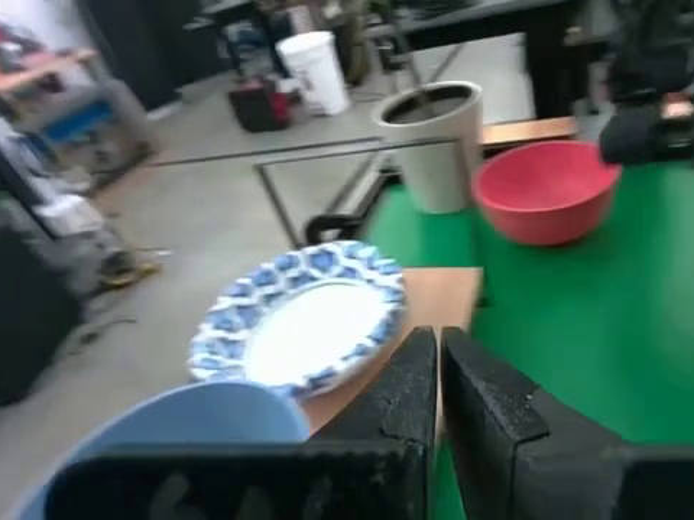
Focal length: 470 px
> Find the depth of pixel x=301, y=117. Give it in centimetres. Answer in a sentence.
The camera sees pixel x=301, y=117 at a depth of 399 centimetres.
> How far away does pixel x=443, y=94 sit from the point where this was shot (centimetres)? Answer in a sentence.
From the lens, pixel x=443, y=94 is about 60 centimetres away.
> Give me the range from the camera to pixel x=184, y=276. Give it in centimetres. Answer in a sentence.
From the lens, pixel x=184, y=276 is about 251 centimetres away.
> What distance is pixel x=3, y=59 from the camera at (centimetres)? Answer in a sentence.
The distance from the camera to pixel x=3, y=59 is 375 centimetres.
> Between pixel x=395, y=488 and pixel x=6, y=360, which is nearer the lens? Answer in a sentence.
Between pixel x=6, y=360 and pixel x=395, y=488, the lens is nearest to pixel x=395, y=488.
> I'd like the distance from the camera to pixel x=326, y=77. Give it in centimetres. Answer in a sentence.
The estimated depth of pixel x=326, y=77 from the camera is 371 centimetres.
